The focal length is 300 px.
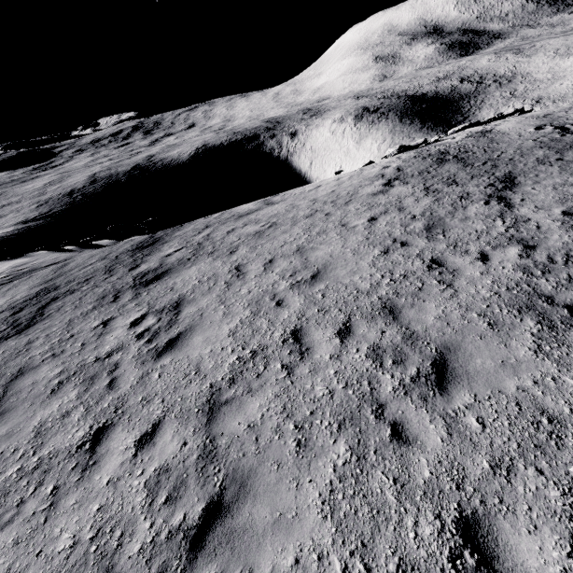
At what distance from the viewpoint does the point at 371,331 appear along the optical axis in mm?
6043

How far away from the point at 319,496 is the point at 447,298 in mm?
4667

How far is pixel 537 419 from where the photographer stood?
400 centimetres

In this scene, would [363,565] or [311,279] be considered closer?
[363,565]

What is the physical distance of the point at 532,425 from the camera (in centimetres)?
396

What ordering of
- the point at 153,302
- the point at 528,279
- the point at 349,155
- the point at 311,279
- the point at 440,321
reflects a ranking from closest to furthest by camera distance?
the point at 440,321
the point at 528,279
the point at 311,279
the point at 153,302
the point at 349,155

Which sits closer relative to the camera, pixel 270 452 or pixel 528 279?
pixel 270 452

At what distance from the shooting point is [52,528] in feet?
13.7

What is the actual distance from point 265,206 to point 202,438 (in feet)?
40.6

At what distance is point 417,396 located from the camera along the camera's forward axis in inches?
184

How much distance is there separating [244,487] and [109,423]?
10.2ft

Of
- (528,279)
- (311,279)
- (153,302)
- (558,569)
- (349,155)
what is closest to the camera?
(558,569)

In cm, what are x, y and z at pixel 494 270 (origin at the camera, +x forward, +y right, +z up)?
(683, 475, 37)

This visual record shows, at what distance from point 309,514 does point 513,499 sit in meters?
2.36

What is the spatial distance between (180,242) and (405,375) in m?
11.1

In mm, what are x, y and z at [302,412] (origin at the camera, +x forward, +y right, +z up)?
(4852, 267, -2073)

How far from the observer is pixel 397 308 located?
6462mm

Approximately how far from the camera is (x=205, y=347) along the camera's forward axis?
6.76 meters

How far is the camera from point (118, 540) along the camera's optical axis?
388cm

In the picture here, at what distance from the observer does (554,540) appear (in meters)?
3.01

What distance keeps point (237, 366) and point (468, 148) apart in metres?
16.4

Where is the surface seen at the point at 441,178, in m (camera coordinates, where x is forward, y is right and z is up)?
(12.57, 6.51, 4.51)

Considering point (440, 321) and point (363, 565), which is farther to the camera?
point (440, 321)
